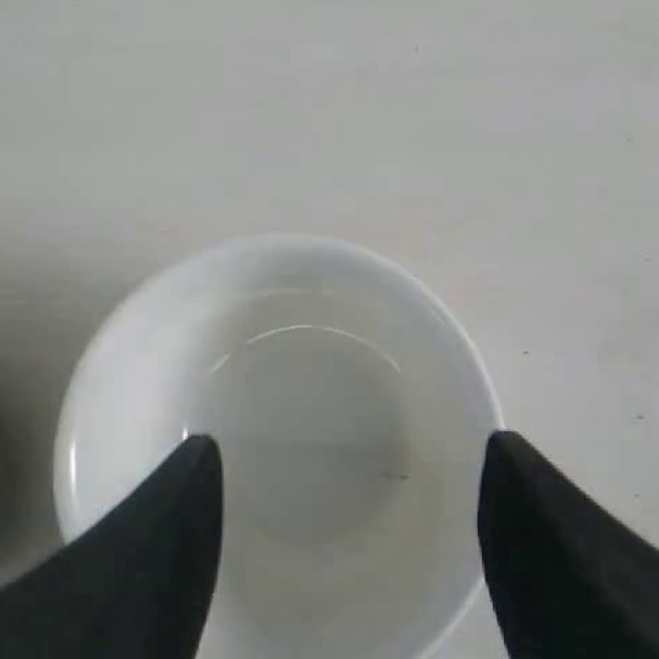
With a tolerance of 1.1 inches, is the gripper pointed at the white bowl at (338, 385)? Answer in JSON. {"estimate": false}
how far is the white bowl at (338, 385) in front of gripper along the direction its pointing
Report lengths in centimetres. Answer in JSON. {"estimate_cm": 11.1}
